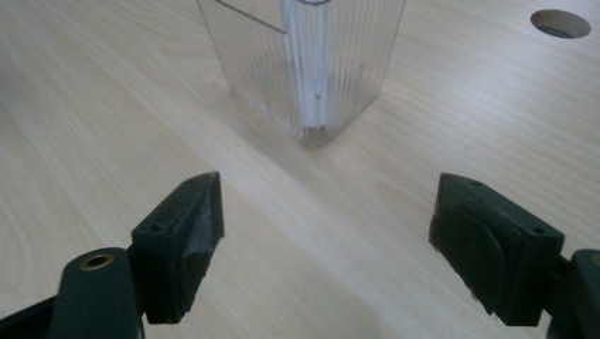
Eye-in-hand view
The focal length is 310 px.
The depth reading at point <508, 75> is twenty-five centimetres.
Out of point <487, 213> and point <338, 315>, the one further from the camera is point <338, 315>.
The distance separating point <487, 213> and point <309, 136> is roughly fifteen centimetres.
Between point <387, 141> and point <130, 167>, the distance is eighteen centimetres.
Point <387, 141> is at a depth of twenty-two centimetres.
